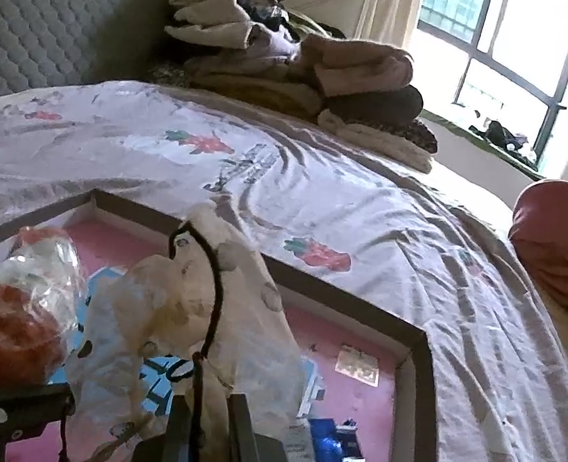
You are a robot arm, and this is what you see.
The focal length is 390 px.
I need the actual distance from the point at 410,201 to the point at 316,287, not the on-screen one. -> approximately 46.1 centimetres
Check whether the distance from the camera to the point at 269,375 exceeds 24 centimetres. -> no
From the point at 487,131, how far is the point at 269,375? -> approximately 314.9 centimetres
